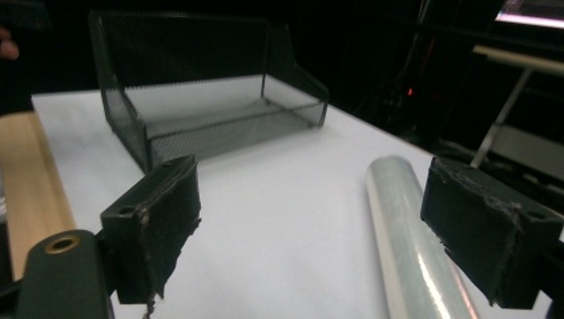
How far back from the lens is the roll at 409,253 (centimetres)?
24 centimetres.
Give me the range from the camera to the basket at 200,100. (in centimetres)
52 centimetres.
what is distance between the surface at 411,242 and the basket at 200,100
(in centimetres)
42 centimetres.
From the camera's point of view, is the surface at 479,184 or the surface at 184,96 farther away?
The surface at 184,96.
